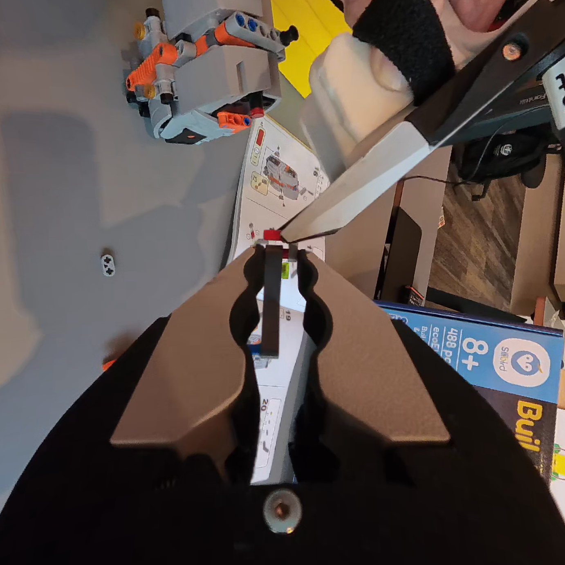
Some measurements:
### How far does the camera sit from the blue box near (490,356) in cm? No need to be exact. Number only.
31

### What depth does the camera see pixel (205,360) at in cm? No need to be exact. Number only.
8

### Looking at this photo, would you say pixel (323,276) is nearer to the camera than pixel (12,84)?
Yes.

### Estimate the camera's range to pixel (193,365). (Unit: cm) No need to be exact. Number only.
8

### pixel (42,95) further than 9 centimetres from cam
Yes.

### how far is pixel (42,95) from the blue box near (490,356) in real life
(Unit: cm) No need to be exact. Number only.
41

